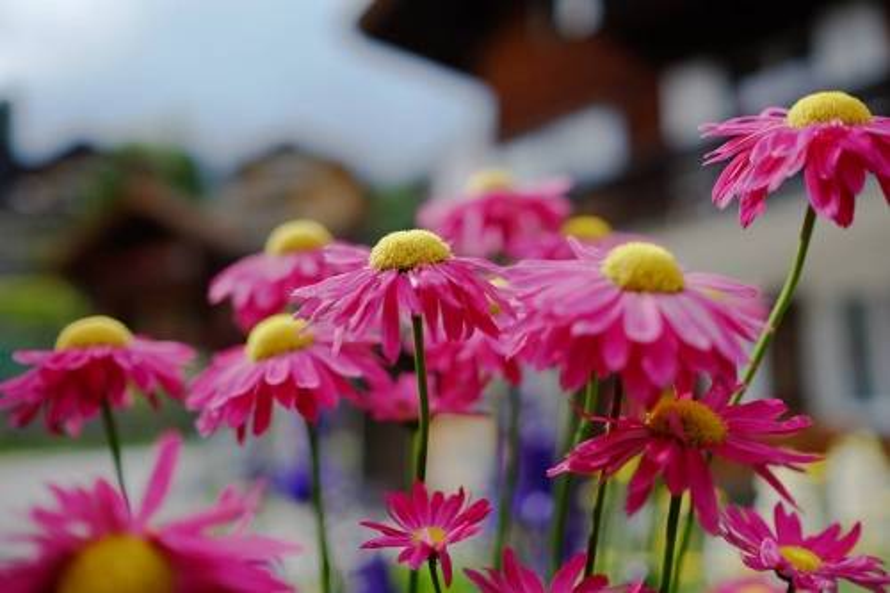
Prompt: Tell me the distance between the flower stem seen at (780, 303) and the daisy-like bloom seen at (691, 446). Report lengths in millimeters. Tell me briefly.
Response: Looks like 48 mm.

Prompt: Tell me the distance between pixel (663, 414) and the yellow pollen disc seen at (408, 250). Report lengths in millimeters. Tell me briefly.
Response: Looks like 78 mm.

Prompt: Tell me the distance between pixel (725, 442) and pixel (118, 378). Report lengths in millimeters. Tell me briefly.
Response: Looks like 185 mm.

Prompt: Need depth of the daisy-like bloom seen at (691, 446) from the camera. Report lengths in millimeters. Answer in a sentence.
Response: The camera is 348 mm from the daisy-like bloom seen at (691, 446).

